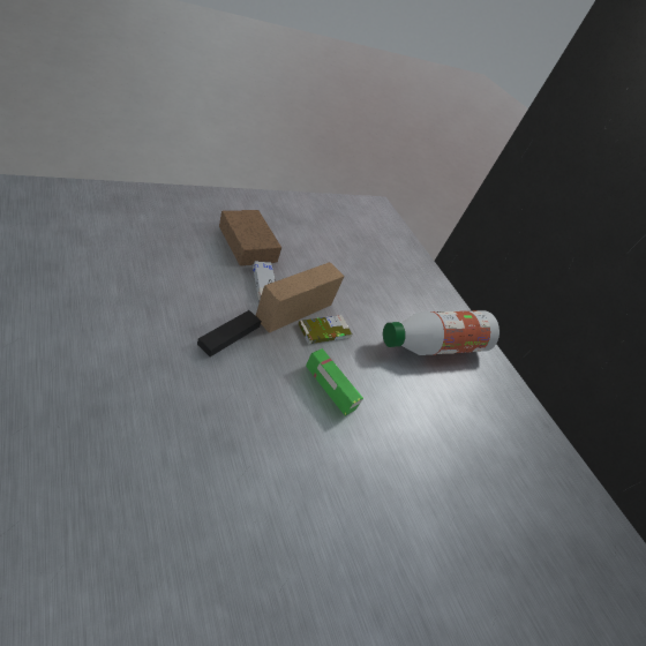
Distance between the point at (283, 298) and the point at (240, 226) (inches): 6 inches
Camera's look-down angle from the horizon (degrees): 43°
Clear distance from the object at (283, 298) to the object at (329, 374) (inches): 2 inches
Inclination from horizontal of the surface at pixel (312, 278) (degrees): 0°
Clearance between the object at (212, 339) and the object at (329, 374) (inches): 3 inches
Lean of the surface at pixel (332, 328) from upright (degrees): 90°
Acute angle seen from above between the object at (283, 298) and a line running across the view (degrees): 42°
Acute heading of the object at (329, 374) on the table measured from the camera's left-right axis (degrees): 52°
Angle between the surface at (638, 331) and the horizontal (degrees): 90°
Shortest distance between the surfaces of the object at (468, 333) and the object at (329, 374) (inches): 3 inches
